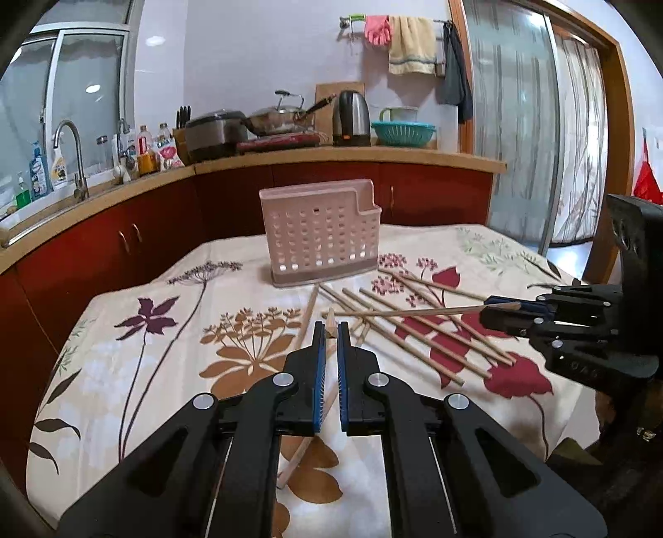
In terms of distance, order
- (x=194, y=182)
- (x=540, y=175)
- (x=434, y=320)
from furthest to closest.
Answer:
1. (x=540, y=175)
2. (x=194, y=182)
3. (x=434, y=320)

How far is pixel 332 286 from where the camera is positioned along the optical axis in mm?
401

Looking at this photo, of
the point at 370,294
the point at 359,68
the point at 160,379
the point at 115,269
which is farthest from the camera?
the point at 359,68

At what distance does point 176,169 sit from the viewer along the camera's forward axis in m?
0.805

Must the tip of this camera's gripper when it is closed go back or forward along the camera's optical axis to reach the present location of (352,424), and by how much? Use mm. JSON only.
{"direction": "back", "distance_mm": 71}

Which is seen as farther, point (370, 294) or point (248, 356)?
point (370, 294)

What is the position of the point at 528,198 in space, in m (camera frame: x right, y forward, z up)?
(1.302, 1.283, 0.463)

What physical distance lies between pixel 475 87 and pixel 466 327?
61.66 inches

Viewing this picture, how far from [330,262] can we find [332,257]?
1.1 cm

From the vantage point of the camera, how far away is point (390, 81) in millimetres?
1017

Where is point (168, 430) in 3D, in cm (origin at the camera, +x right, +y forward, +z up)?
(-4.1, 4.5, -4.1)

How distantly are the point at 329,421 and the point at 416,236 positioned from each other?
0.466 metres

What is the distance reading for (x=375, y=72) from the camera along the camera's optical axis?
1008 mm

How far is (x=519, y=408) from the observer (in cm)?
17.6

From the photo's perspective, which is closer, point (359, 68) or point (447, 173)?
point (447, 173)

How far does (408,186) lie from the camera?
745mm

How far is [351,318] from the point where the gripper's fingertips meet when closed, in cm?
20.6

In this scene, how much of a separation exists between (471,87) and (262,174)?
1.102 m

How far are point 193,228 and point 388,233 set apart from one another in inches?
29.79

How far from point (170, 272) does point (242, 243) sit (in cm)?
19.9

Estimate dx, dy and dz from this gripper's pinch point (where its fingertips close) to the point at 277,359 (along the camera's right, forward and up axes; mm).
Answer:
(-60, 138, -68)

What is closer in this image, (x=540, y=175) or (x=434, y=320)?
(x=434, y=320)

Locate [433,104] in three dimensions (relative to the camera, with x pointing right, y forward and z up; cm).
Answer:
(50.8, 102.4, 82.3)

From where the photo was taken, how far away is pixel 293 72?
42.62 inches

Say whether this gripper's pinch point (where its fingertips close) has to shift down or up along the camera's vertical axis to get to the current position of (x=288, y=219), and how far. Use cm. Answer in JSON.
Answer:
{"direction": "up", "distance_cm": 10.3}

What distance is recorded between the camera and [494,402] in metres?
0.193

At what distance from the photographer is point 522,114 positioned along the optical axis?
1.056 m
